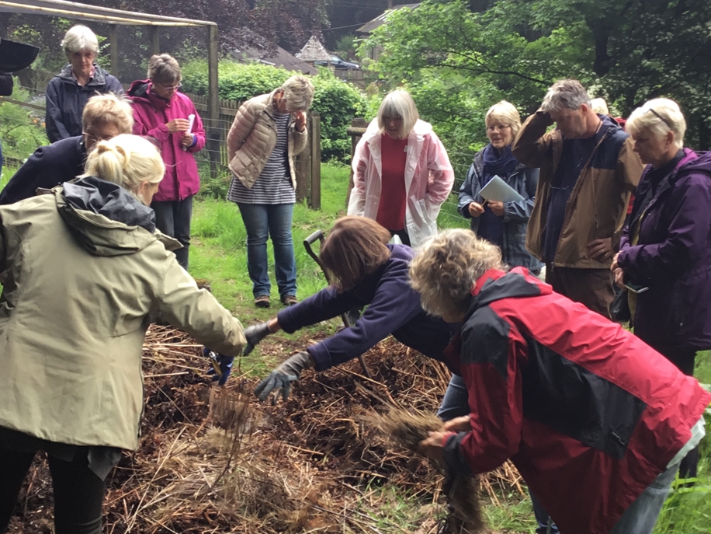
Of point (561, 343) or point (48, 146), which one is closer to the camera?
point (561, 343)

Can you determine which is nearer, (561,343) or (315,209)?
(561,343)

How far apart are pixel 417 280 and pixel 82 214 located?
1019 millimetres

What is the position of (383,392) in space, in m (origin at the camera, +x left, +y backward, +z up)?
(-0.16, -4.39, -0.71)

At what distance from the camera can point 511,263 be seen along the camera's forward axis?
517 centimetres

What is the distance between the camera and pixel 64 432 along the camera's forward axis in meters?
2.09

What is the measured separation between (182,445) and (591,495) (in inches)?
79.8

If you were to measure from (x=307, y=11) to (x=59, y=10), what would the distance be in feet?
84.7

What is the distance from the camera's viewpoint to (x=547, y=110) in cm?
419

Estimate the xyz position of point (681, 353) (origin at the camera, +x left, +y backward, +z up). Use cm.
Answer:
(-149, -353, -39)

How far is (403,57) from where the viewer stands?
43.0ft

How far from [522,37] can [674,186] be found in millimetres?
9481

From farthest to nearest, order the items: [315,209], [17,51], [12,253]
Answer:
[315,209], [17,51], [12,253]

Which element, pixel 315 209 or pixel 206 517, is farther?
pixel 315 209

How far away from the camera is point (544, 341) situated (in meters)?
2.18

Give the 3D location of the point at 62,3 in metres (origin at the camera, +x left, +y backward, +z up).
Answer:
(3.10, -8.14, 2.79)

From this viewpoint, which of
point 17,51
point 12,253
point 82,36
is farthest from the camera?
point 82,36

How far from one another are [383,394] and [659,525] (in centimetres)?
162

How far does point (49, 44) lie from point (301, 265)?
13.7m

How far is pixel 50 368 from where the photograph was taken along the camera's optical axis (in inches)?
83.3

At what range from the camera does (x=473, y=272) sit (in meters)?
2.33

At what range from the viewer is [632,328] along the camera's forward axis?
3.83 metres

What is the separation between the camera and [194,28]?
66.2ft
